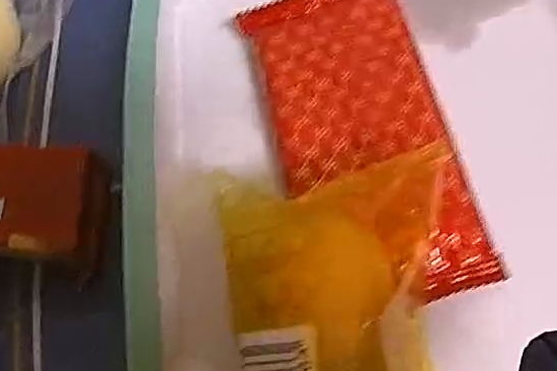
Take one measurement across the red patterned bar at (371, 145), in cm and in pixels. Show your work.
Physical size ~ 5.4 cm
Endpoints: (283, 179), (444, 118)
Apparent size = sqrt((444 - 283)**2 + (179 - 118)**2) = 172 px
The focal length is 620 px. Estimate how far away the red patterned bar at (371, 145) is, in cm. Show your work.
Distance = focal length * physical size / apparent size = 620 * 5.4 / 172 = 19.5 cm
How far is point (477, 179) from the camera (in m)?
0.18
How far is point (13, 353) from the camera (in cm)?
20.8
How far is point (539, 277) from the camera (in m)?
0.17
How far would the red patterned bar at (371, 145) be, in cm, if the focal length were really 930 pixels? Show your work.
Distance = focal length * physical size / apparent size = 930 * 5.4 / 172 = 29.2 cm
